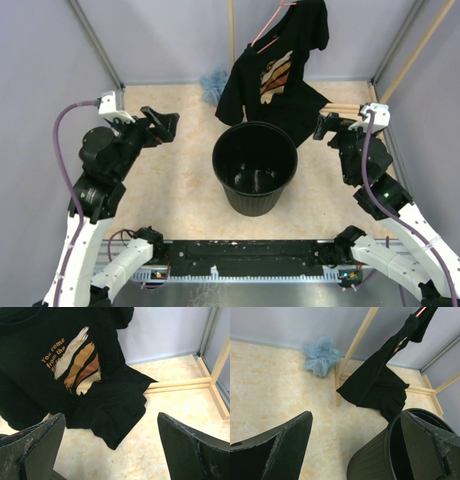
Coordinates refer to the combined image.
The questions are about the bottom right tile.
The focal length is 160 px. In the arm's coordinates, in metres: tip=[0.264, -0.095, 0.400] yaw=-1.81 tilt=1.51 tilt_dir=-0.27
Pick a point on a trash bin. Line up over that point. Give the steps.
Trash bin: at (370, 461)
Where the gripper would land: (300, 475)
Offset right in the picture ≈ 0.124 m
Offset up in the picture ≈ 0.010 m
Picture right, in the arm's axes = (cos(yaw), sin(yaw)) = (cos(-1.81), sin(-1.81)) = (-0.237, -0.972)
Picture up, in the arm's axes = (-sin(yaw), cos(yaw)) = (0.972, -0.237)
Move = offset right × picture right + offset up × picture up = 0.124 × (-0.237, -0.972) + 0.010 × (0.972, -0.237) = (-0.020, -0.123) m
Goal = tip + move = (0.264, -0.095) + (-0.020, -0.123) = (0.244, -0.218) m
Distance to move = √((-0.020)² + (-0.123)²) = 0.125 m
Lined up before moving (within 0.02 m)? 0.125 ≥ 0.02, so no
